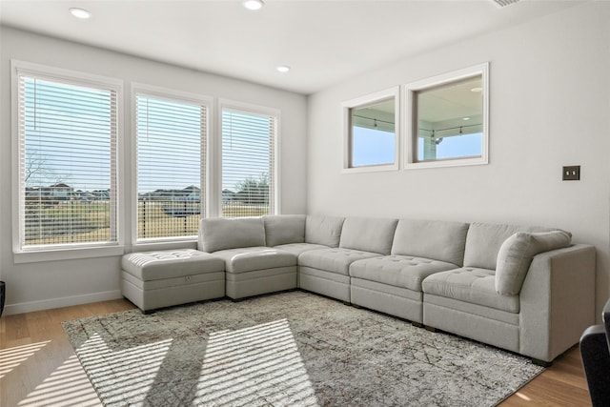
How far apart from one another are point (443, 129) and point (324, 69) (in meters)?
1.63

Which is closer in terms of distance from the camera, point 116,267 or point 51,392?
point 51,392

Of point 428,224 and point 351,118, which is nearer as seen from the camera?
point 428,224

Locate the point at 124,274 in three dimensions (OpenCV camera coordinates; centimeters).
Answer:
(-193, 76, 414)

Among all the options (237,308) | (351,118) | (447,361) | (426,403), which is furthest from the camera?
(351,118)

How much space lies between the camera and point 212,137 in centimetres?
498

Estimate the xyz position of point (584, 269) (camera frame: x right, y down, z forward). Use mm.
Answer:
(2095, 492, 2898)

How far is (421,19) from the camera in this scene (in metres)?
3.48

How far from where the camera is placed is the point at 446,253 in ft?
12.1

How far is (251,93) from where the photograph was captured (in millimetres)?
5359

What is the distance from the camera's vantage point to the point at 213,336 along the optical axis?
119 inches

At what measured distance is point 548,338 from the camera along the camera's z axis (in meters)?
2.48

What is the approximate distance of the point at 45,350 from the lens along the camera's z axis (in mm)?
2805

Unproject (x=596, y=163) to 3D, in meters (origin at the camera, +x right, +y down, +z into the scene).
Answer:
(2.35, -0.32, 3.12)

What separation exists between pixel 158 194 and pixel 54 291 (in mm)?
1433

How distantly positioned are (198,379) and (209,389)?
0.47 feet

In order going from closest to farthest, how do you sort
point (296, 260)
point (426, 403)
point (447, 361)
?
1. point (426, 403)
2. point (447, 361)
3. point (296, 260)

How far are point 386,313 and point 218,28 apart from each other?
3.09 metres

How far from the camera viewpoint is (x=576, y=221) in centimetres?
323

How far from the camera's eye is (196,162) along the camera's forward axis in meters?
4.89

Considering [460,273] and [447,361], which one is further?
[460,273]

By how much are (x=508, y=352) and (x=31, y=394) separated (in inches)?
119

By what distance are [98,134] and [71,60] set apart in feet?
2.54
